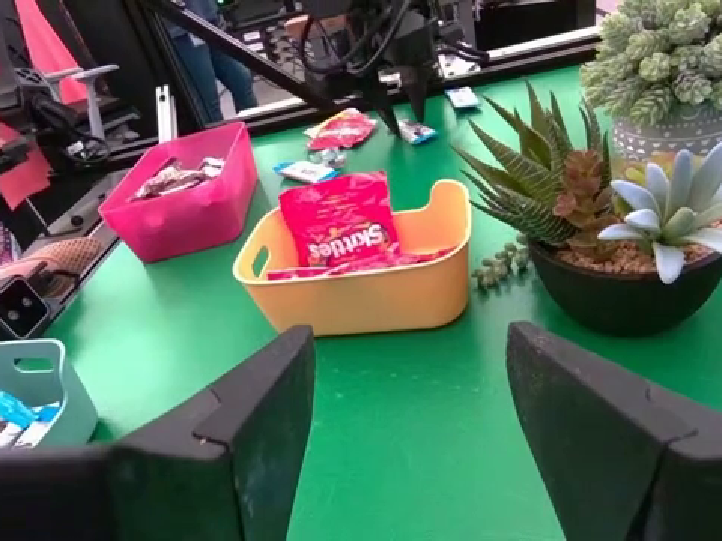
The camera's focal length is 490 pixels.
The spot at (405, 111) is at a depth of 26.5 in.
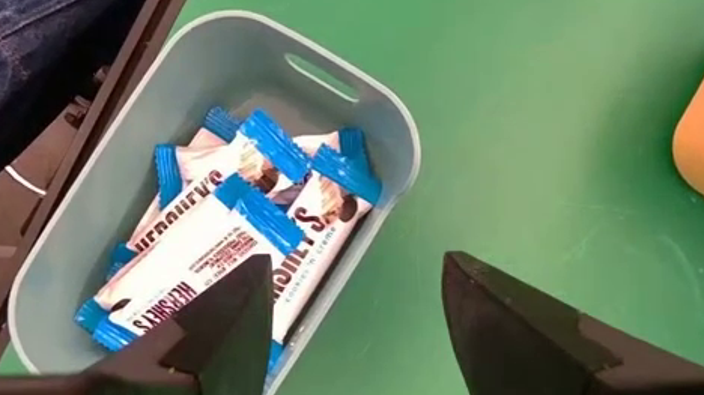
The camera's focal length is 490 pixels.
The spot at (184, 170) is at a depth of 8.0 in.
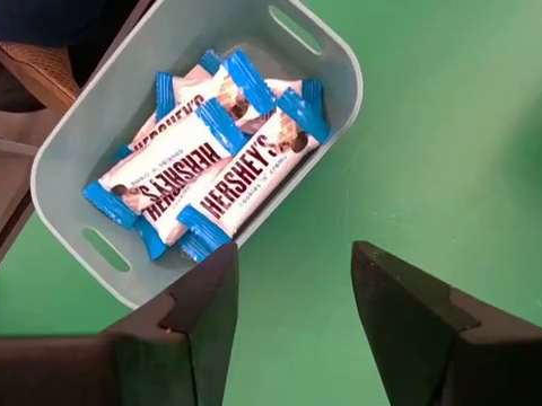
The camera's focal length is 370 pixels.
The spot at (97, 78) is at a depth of 6.6 in.
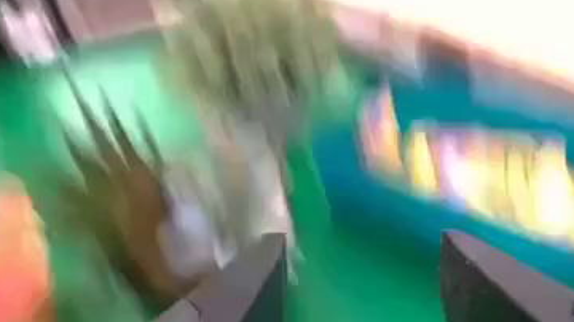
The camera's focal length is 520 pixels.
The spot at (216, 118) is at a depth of 16.2 in.
